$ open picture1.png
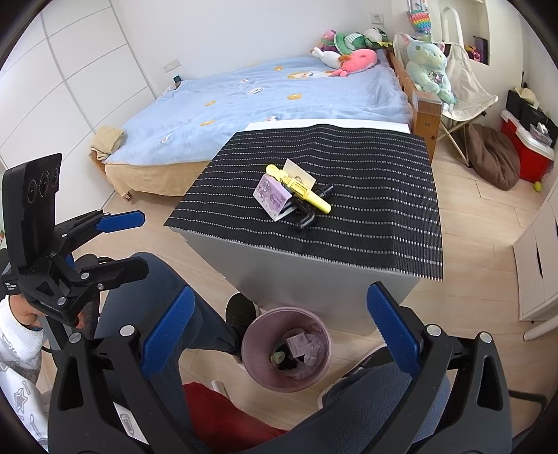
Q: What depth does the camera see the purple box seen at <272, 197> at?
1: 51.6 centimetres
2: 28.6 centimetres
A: 2
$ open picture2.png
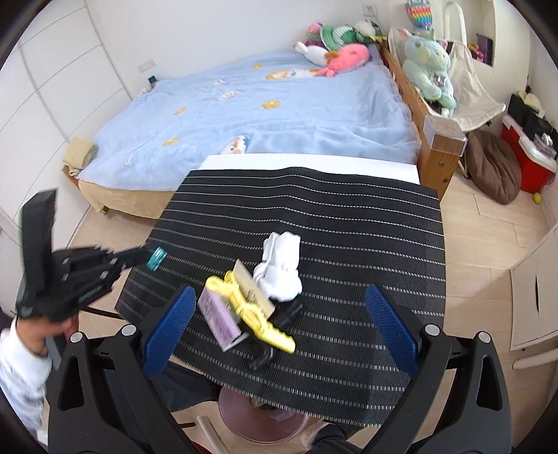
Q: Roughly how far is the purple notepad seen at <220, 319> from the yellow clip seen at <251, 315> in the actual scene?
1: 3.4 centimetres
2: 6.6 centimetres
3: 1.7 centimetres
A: 1
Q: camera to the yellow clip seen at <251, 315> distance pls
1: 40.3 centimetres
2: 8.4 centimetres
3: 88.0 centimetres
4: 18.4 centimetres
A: 4
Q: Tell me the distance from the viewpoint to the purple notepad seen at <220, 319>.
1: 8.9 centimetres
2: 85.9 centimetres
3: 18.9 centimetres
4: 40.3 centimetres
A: 3
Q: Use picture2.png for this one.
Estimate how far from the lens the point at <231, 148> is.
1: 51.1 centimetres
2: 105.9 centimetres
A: 1
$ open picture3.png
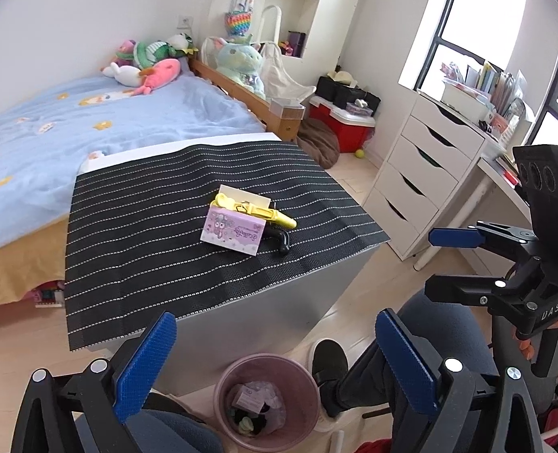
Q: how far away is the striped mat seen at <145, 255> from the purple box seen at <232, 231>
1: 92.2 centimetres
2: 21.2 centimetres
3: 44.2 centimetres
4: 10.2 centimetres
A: 4
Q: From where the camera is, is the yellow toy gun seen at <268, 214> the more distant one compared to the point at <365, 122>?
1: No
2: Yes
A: 1
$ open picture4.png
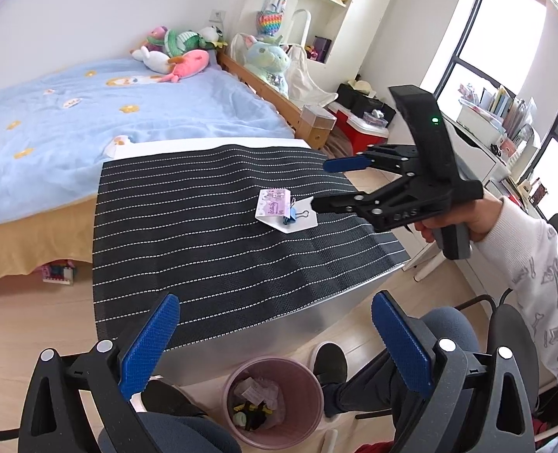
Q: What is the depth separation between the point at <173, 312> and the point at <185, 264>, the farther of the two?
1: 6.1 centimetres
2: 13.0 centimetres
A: 2
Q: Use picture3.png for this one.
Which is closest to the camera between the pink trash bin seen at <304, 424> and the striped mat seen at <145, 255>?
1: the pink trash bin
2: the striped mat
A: 2
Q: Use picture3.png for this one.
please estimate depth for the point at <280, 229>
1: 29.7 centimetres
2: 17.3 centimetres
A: 1
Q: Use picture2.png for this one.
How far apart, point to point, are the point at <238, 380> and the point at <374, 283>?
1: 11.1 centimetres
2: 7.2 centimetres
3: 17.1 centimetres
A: 3
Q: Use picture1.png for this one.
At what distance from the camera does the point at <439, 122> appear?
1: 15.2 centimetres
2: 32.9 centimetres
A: 2
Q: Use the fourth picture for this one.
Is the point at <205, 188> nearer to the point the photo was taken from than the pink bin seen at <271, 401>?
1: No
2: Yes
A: 2
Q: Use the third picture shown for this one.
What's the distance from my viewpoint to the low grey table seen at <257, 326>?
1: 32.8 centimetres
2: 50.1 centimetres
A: 1
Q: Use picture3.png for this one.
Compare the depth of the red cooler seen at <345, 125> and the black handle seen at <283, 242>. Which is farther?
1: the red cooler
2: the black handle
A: 1
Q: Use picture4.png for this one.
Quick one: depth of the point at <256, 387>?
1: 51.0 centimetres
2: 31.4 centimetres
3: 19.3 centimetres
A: 1
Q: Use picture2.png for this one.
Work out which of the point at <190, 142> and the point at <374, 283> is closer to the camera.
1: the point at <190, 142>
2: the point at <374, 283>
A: 2
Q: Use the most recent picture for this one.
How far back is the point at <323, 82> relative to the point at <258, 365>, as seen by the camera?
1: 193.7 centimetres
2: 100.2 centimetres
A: 2
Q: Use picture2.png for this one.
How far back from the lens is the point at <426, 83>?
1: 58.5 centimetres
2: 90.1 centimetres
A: 1
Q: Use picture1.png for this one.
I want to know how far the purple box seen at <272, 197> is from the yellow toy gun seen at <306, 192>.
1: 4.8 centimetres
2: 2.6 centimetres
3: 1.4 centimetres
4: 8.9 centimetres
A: 1
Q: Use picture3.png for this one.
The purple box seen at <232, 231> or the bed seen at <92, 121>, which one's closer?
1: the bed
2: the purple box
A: 2
